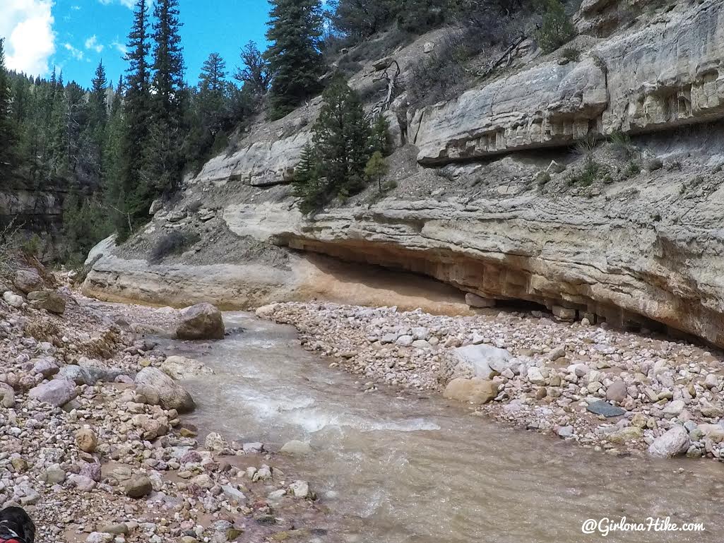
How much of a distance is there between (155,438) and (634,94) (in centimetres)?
1174

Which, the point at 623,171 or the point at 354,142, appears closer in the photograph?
the point at 623,171

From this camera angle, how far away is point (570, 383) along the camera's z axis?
8.41m

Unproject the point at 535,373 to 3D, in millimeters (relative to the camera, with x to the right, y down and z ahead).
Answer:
(2944, 1735, 8594)

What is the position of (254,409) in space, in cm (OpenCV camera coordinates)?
(-166, 213, 786)

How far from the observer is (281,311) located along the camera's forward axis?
54.7 ft

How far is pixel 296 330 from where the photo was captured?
14617 millimetres

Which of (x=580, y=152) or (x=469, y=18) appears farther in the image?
(x=469, y=18)

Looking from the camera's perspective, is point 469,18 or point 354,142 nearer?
point 354,142

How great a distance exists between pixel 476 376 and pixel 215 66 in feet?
105

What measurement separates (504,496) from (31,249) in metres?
13.5

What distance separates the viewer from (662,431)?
21.9 feet

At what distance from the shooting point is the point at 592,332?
1063 cm

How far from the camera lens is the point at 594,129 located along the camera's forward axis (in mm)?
12867

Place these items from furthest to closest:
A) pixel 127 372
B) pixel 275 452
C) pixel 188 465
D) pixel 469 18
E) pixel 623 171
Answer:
1. pixel 469 18
2. pixel 623 171
3. pixel 127 372
4. pixel 275 452
5. pixel 188 465

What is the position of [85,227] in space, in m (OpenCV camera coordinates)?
(-20.22, -3.21, 37.12)

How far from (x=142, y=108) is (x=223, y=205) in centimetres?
1070

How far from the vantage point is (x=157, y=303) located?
1984 centimetres

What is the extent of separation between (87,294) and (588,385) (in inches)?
832

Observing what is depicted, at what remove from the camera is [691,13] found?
1014 centimetres

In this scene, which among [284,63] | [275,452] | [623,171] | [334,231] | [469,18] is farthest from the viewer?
[284,63]

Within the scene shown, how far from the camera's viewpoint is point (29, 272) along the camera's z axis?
991cm

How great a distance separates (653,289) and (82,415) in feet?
30.5
